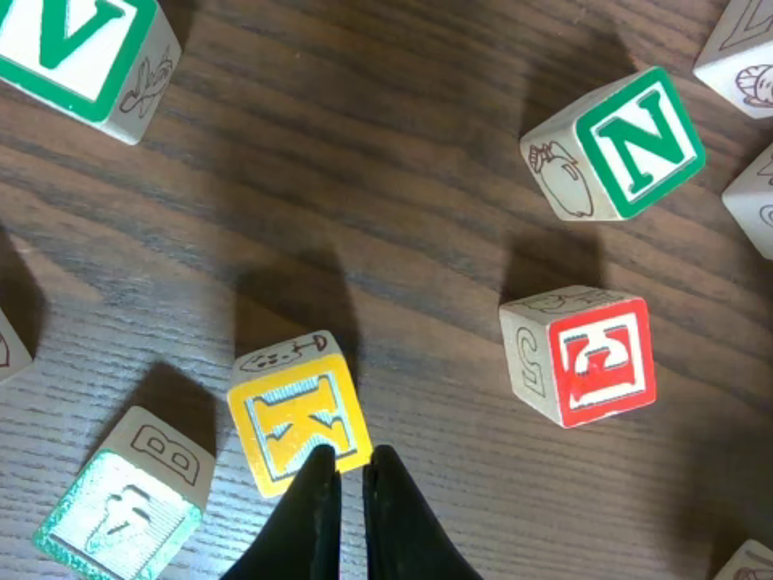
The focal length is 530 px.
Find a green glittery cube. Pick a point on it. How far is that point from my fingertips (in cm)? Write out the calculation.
Where the fingertips would meet: pixel (343, 476), depth ≈ 9.5 cm
Green glittery cube: pixel (128, 508), depth ≈ 12.5 cm
Forward = object depth - fingertip depth = 12.5 - 9.5 = 3.0 cm
Right of the fingertips ≈ -5.2 cm
Down from the fingertips ≈ 1.9 cm
Total distance = √(forward² + right² + down²) = √(3.0² + (-5.2)² + 1.9²) = 6.3 cm
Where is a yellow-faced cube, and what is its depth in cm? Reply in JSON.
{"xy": [297, 421], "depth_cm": 12.8}
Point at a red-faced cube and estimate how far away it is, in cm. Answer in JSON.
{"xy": [586, 355], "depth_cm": 13.8}
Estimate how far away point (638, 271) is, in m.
0.170
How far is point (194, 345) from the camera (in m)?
0.152
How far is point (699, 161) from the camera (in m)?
0.136
